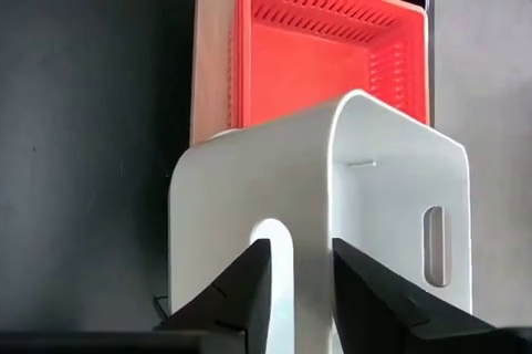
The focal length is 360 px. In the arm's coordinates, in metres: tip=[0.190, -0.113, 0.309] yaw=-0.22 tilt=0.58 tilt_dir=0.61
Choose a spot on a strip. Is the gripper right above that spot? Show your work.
Strip: at (303, 260)
Going straight down, the gripper lands at: (307, 261)
Offset right in the picture ≈ -0.003 m
Offset up in the picture ≈ 0.000 m
Picture right, in the arm's axes = (cos(yaw), sin(yaw)) = (cos(-0.22), sin(-0.22)) = (0.976, -0.218)
Picture up, in the arm's axes = (-sin(yaw), cos(yaw)) = (0.218, 0.976)
Move = offset right * picture right + offset up * picture up = -0.003 * (0.976, -0.218) + 0.000 * (0.218, 0.976) = (-0.003, 0.001) m
Target = tip + move = (0.190, -0.113) + (-0.003, 0.001) = (0.187, -0.112) m
Length of the move = sqrt((-0.003)^2 + 0.001^2) = 0.003 m
Lined up (within 0.02 m)? 0.003 < 0.02, so yes
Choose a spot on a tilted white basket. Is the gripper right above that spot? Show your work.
Tilted white basket: at (386, 188)
Going straight down, the gripper lands at: (307, 261)
Offset right in the picture ≈ 0.104 m
Offset up in the picture ≈ 0.034 m
Picture right, in the arm's axes = (cos(yaw), sin(yaw)) = (cos(-0.22), sin(-0.22)) = (0.976, -0.218)
Picture up, in the arm's axes = (-sin(yaw), cos(yaw)) = (0.218, 0.976)
Move = offset right * picture right + offset up * picture up = 0.104 * (0.976, -0.218) + 0.034 * (0.218, 0.976) = (0.109, 0.011) m
Target = tip + move = (0.190, -0.113) + (0.109, 0.011) = (0.299, -0.102) m
Length of the move = sqrt(0.109^2 + 0.011^2) = 0.110 m
Lined up (within 0.02 m)? 0.110 >= 0.02, so no
